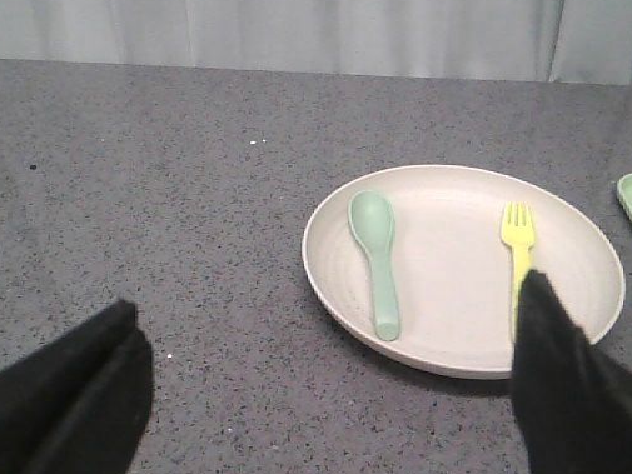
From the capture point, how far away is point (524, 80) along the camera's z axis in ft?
2.407

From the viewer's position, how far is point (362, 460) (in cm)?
33.8

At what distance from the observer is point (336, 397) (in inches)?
14.61

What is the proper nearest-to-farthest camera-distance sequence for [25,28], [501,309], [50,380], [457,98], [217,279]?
[50,380] < [501,309] < [217,279] < [457,98] < [25,28]

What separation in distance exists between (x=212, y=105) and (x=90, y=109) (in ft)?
0.420

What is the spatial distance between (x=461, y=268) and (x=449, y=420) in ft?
0.441

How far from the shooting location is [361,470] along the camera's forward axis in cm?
33.3

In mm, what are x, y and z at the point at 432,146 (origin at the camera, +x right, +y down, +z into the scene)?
(117, -91, 610)

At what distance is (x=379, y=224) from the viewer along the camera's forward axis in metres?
0.473

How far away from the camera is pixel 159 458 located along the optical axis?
0.342 m

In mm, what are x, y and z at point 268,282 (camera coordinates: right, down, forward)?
(-35, 33, 453)

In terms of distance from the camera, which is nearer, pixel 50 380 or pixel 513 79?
pixel 50 380

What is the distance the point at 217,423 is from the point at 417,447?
114 millimetres

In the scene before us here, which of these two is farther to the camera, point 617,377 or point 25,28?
point 25,28

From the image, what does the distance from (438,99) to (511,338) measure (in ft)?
1.213

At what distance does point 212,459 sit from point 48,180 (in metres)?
0.334

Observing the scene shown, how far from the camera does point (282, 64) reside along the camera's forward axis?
749 mm

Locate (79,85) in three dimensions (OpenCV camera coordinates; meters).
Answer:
(-0.272, -0.175, 0.719)

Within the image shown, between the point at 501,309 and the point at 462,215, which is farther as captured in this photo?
the point at 462,215

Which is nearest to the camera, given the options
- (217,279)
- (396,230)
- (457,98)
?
(217,279)

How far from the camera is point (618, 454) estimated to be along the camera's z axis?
0.079m

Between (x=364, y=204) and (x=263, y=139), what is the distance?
18.0 centimetres

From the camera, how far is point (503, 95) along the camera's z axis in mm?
702
